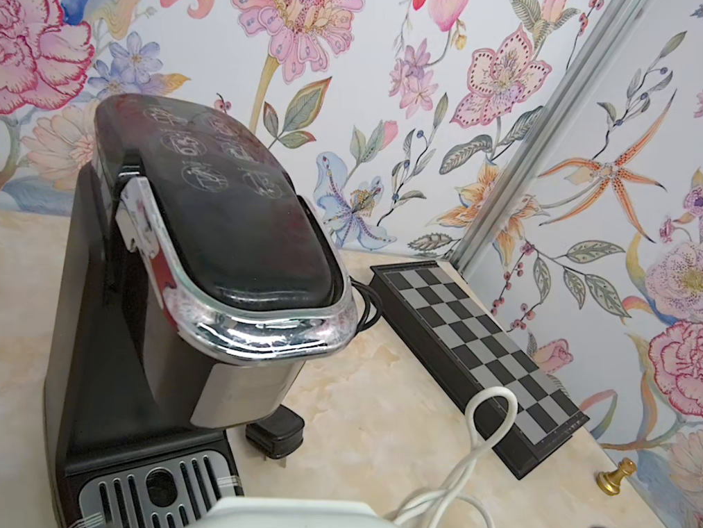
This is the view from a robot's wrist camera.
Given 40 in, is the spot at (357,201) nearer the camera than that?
yep

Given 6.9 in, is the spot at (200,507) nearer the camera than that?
nope

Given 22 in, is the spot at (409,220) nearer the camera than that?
nope

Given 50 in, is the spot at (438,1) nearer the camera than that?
yep

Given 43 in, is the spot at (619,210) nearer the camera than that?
yep

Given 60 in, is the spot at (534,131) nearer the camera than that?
yep

